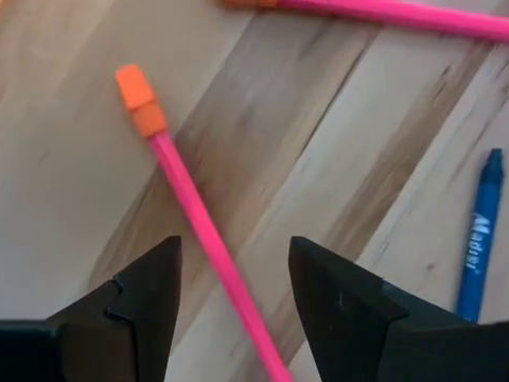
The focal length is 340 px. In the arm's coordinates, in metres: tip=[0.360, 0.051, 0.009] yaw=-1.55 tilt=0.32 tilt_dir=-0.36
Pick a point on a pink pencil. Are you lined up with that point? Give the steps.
Pink pencil: at (186, 202)
Spot straight below the gripper: (230, 241)
Gap right in the picture ≈ -0.017 m
Gap up in the picture ≈ 0.015 m
Picture right, in the arm's axes = (cos(yaw), sin(yaw)) = (cos(-1.55), sin(-1.55)) = (0.021, -1.000)
Picture up, in the arm's axes = (-sin(yaw), cos(yaw)) = (1.000, 0.021)
Move = gap right × picture right + gap up × picture up = -0.017 × (0.021, -1.000) + 0.015 × (1.000, 0.021) = (0.015, 0.017) m
Goal = tip + move = (0.360, 0.051) + (0.015, 0.017) = (0.375, 0.068) m
Length of the move = √(0.015² + 0.017²) = 0.023 m
Lined up (within 0.02 m)? 0.023 ≥ 0.02, so no
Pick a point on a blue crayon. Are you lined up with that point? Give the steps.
Blue crayon: at (481, 239)
Spot straight below the gripper: (230, 241)
Gap right in the picture ≈ 0.103 m
Gap up in the picture ≈ -0.002 m
Picture right, in the arm's axes = (cos(yaw), sin(yaw)) = (cos(-1.55), sin(-1.55)) = (0.021, -1.000)
Picture up, in the arm's axes = (-sin(yaw), cos(yaw)) = (1.000, 0.021)
Move = gap right × picture right + gap up × picture up = 0.103 × (0.021, -1.000) + (-0.002) × (1.000, 0.021) = (0.000, -0.103) m
Goal = tip + move = (0.360, 0.051) + (0.000, -0.103) = (0.360, -0.052) m
Length of the move = √(0.000² + (-0.103)²) = 0.103 m
Lined up (within 0.02 m)? 0.103 ≥ 0.02, so no
